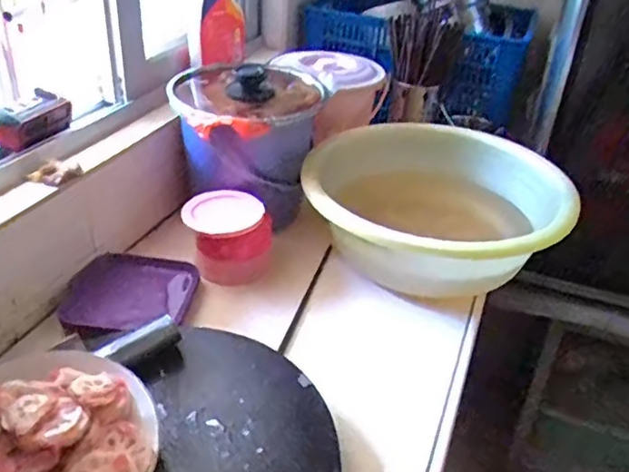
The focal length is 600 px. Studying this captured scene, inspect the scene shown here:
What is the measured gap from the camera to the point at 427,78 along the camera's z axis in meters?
1.070

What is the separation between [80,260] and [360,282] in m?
0.368

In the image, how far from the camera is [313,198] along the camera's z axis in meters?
0.775

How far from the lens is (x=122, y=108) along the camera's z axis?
2.812 ft

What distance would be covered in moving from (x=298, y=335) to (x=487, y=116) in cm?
60.8

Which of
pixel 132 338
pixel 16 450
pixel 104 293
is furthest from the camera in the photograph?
pixel 104 293

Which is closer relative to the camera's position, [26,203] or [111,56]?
[26,203]

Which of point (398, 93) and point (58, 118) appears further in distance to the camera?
point (398, 93)

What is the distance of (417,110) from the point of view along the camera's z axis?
1104mm

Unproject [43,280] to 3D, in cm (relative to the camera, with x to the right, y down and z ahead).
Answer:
(-32.2, 5.3, 70.9)

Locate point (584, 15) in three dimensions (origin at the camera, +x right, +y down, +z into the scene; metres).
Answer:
(0.434, -0.354, 0.962)

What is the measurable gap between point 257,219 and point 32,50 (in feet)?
1.229

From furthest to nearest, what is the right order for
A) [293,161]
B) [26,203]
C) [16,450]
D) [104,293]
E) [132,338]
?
1. [293,161]
2. [104,293]
3. [26,203]
4. [132,338]
5. [16,450]

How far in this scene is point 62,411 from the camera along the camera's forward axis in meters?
0.470

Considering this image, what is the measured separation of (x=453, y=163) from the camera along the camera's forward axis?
0.962 m

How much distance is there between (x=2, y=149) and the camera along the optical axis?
0.709m

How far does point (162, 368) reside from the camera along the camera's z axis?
1.999 feet

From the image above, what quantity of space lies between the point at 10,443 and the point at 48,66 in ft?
1.802

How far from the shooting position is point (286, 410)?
0.580 m

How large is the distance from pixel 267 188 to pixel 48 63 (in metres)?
0.340

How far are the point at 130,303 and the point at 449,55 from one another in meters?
0.703

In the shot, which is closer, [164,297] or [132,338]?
[132,338]

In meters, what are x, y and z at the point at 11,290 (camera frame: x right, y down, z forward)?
(-0.337, 0.061, 0.665)
